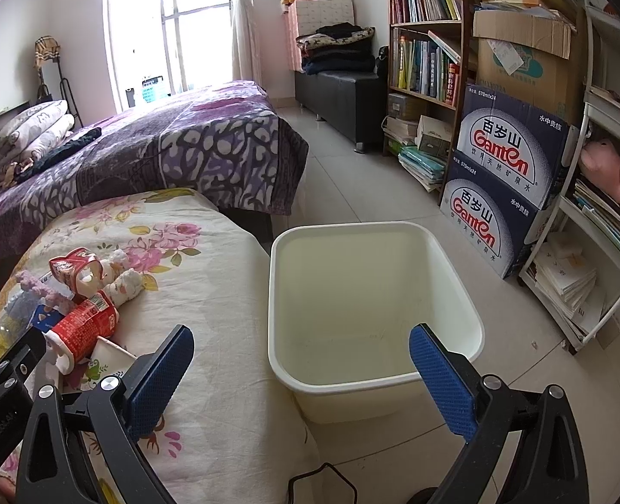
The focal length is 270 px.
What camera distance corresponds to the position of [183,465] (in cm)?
14.1

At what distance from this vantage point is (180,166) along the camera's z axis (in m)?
0.511

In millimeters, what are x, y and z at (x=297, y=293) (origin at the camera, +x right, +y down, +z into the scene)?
(-19, 63, 400)

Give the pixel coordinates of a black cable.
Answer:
(290,496)

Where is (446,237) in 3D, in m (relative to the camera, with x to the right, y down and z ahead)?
(0.425, -0.045, 0.750)

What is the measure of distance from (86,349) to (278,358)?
18.7cm

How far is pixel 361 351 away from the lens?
46.4 centimetres

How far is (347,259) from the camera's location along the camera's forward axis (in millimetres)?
383

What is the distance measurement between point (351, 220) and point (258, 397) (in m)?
0.684

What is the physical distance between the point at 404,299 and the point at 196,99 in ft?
3.557

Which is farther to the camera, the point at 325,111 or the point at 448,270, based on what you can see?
the point at 325,111

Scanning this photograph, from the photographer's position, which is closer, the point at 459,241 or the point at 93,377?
the point at 93,377

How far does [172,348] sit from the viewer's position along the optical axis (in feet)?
0.281

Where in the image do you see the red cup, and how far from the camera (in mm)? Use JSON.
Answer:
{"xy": [84, 326], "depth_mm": 175}

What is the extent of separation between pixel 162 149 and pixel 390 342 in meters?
0.629

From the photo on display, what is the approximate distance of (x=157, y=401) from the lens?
0.222ft

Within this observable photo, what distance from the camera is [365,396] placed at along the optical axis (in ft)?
0.710

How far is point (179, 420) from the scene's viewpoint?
172 mm

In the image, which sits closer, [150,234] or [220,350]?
[220,350]

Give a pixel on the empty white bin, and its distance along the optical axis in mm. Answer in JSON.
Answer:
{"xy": [372, 300], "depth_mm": 439}
